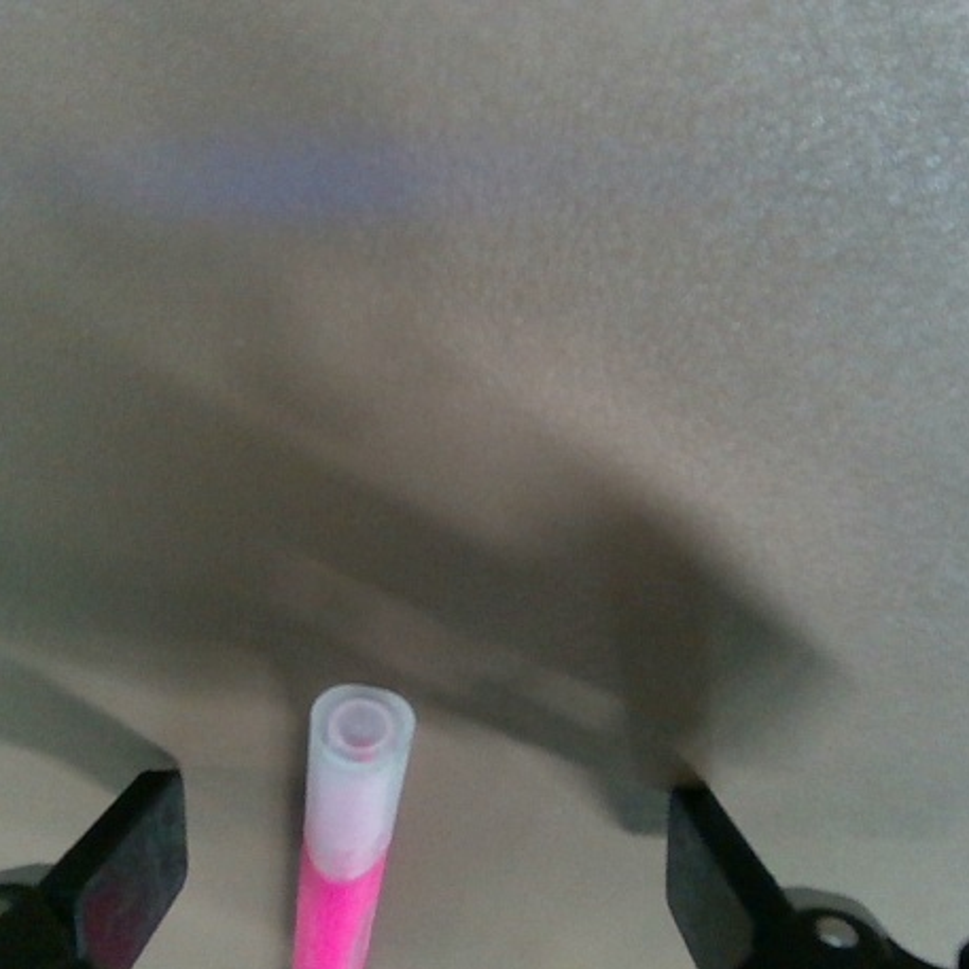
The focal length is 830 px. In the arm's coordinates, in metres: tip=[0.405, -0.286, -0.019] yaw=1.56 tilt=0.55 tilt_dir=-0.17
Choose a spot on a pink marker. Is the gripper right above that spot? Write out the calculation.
Pink marker: at (361, 730)
Spot straight below the gripper: (426, 828)
Offset right in the picture ≈ -0.006 m
Offset up in the picture ≈ 0.048 m
Picture right, in the arm's axes = (cos(yaw), sin(yaw)) = (cos(1.56), sin(1.56)) = (0.011, 1.000)
Picture up, in the arm's axes = (-sin(yaw), cos(yaw)) = (-1.000, 0.011)
Move = offset right · picture right + offset up · picture up = -0.006 · (0.011, 1.000) + 0.048 · (-1.000, 0.011) = (-0.048, -0.005) m
Target = tip + move = (0.405, -0.286) + (-0.048, -0.005) = (0.357, -0.291) m
Length of the move = √((-0.048)² + (-0.005)²) = 0.048 m
Lined up (within 0.02 m)? 0.048 ≥ 0.02, so no
